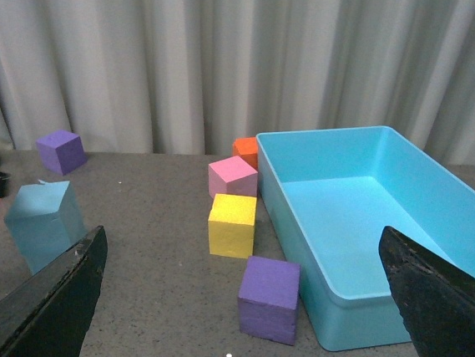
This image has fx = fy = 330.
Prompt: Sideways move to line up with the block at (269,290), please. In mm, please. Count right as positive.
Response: 52

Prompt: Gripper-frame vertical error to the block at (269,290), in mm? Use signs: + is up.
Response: -211

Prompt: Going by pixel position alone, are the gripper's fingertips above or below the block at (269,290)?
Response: above

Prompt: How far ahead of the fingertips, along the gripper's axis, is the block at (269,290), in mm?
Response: 148

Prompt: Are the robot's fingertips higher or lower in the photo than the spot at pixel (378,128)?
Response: lower

